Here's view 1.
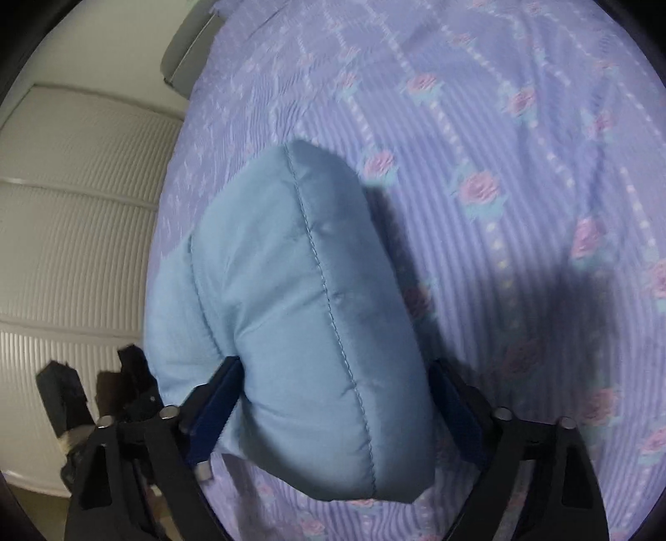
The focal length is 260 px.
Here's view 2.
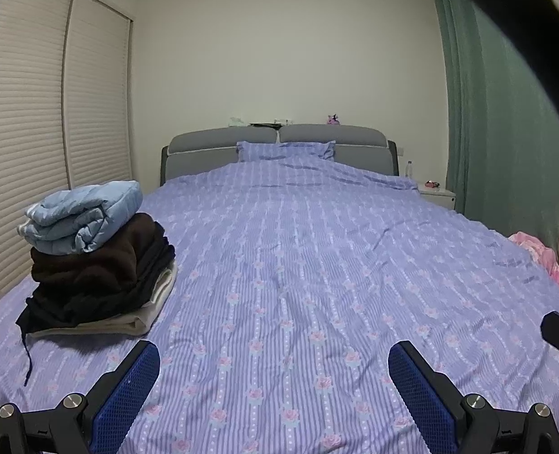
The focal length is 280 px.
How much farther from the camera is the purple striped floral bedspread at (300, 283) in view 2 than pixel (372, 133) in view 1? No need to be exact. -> 40 cm
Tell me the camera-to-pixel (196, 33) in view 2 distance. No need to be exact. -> 199 cm
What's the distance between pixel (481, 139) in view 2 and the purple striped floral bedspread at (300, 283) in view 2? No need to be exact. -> 195 cm
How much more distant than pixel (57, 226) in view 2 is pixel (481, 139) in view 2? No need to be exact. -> 122 cm
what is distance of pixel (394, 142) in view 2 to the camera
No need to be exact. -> 215 cm
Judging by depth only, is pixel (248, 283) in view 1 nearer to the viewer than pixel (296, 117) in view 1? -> yep
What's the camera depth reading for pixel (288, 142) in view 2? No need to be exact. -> 200 cm
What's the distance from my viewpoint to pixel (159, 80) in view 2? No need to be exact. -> 210 cm
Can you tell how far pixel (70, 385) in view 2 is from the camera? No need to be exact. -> 29 cm
